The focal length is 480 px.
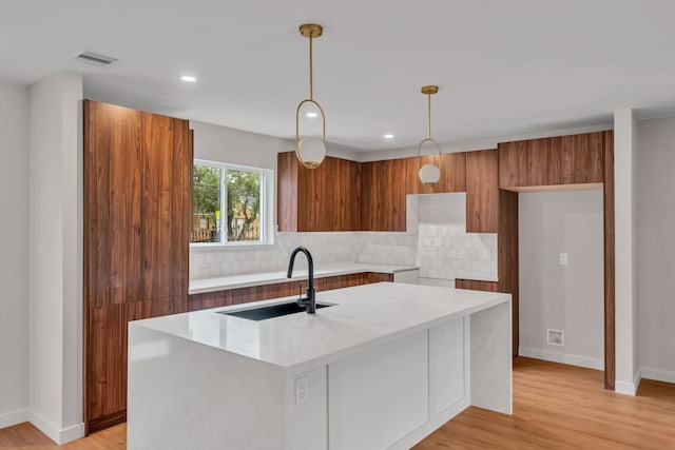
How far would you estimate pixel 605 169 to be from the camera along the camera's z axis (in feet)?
13.9

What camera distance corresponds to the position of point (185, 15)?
7.34 ft

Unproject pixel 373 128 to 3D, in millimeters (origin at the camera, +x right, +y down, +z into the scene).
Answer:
(366, -977, 4805)

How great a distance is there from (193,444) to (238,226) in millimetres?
3051

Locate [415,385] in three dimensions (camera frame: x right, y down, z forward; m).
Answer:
(0.49, 1.01, 3.00)

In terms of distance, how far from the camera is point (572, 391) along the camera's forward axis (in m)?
4.17

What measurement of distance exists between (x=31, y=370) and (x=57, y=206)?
49.5 inches

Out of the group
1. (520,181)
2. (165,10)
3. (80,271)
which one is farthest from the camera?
(520,181)

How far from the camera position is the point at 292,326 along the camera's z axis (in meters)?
2.39

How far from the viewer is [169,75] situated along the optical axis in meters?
3.14

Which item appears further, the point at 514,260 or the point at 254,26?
the point at 514,260

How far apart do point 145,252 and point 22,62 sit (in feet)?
4.67

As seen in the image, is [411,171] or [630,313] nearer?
[630,313]

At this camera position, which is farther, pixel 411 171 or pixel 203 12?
pixel 411 171

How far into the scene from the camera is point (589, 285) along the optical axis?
4.94 meters

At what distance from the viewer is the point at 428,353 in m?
3.15

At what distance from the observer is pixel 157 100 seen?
3.77 m

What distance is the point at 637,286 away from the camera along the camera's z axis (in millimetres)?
4465

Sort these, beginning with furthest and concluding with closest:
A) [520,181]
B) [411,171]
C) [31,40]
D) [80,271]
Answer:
[411,171], [520,181], [80,271], [31,40]

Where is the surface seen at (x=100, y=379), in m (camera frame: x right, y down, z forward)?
(-1.62, 1.06, 3.27)

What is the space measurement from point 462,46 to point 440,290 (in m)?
1.80

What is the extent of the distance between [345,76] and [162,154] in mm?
1511

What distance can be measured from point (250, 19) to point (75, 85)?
5.16 ft
